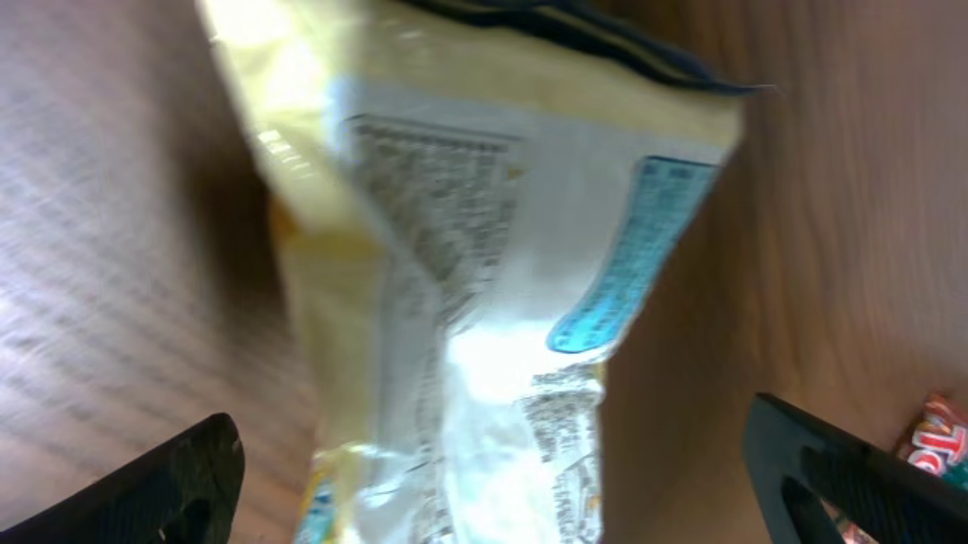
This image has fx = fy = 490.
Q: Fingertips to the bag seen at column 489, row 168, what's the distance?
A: approx. 5.5 centimetres
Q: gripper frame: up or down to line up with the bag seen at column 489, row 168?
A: up
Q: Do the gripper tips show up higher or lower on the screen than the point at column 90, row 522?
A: higher
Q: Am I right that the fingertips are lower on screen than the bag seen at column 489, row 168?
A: yes
